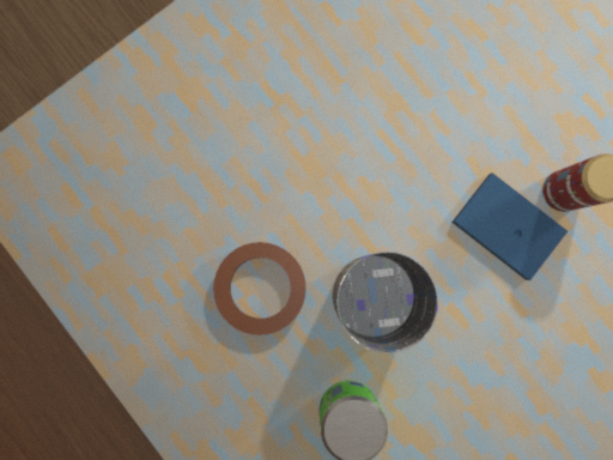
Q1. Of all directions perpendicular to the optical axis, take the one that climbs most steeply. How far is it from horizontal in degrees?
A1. 3°

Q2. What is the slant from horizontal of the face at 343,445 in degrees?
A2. 0°

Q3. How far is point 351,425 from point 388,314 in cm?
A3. 16.5 cm

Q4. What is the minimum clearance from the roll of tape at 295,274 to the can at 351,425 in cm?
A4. 9.3 cm

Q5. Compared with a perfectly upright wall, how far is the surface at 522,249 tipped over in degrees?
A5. 90°

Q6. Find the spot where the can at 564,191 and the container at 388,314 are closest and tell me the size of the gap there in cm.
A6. 19.6 cm

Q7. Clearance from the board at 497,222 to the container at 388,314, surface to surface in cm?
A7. 8.5 cm

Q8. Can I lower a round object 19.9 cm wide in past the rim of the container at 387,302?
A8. No

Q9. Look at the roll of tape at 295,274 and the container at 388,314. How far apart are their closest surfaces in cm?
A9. 3.3 cm

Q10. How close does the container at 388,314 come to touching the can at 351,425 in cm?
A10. 5.6 cm

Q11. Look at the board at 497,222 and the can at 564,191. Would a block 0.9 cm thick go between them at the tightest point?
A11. Yes

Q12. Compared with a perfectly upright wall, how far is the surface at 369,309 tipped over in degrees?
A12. 90°

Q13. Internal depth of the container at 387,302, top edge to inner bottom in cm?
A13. 15.4 cm

